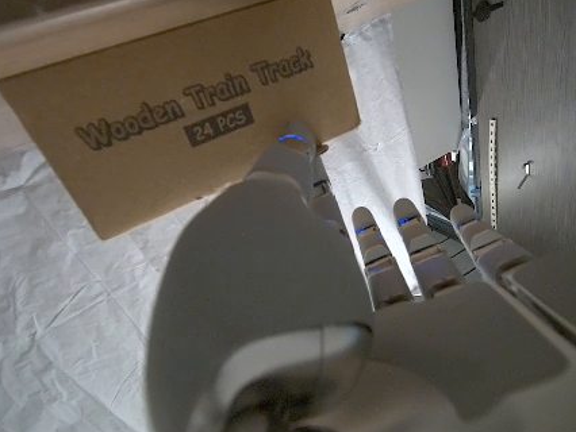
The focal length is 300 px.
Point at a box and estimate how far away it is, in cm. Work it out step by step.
Position in the image: (153, 116)
Edge pixels: (49, 160), (346, 70)
Size in the image = √((346 - 49)² + (160 - 70)²) = 310 px
Actual size ≈ 13.9 cm
Depth = focal length × actual size / size in the image = 300 × 13.9 / 310 = 13.5 cm
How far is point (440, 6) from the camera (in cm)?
151.1
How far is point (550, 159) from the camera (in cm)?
150.7
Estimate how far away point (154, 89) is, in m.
0.127
